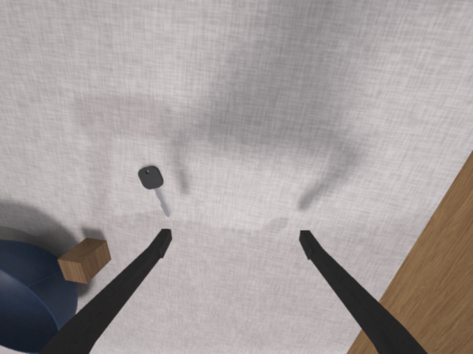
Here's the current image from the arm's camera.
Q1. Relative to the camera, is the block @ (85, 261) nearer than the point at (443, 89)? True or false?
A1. false

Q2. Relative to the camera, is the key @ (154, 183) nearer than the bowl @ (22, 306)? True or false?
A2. true

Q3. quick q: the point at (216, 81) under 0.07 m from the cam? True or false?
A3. false

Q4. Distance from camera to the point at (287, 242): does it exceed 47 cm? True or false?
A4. false

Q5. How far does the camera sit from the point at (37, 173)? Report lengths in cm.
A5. Depth: 20.3 cm.

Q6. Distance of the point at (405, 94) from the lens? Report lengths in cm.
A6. Depth: 13.2 cm.

